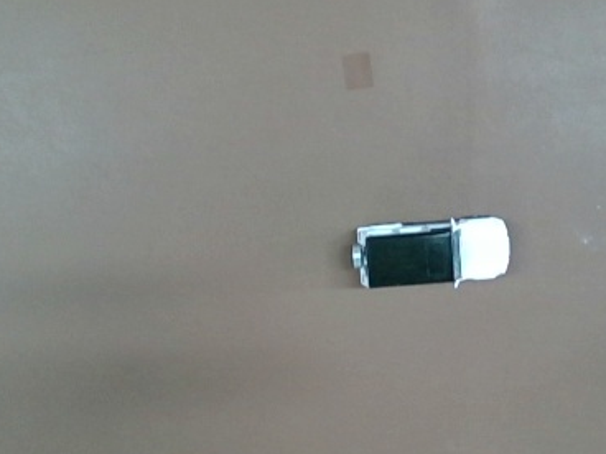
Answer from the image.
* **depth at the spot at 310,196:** 55.7 cm.
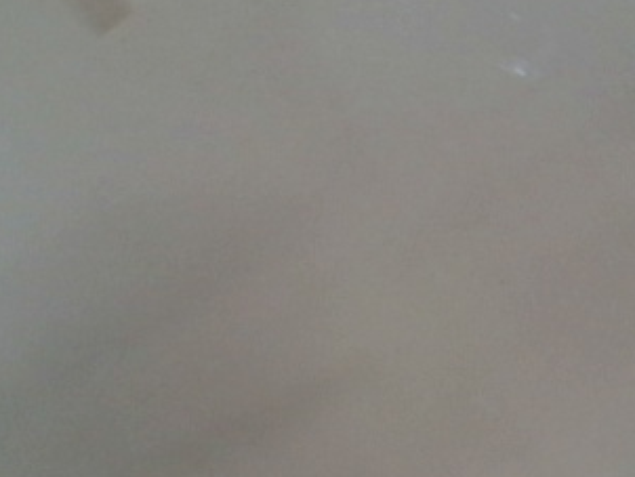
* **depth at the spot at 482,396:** 55.7 cm.
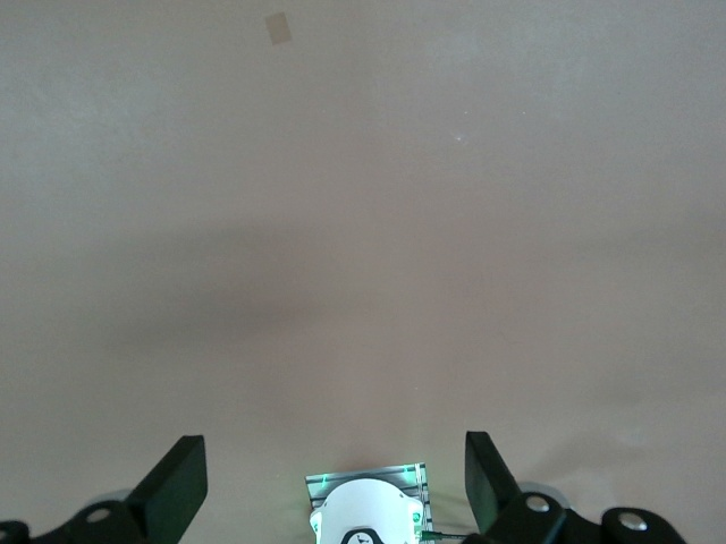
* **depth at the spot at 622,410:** 68.4 cm.
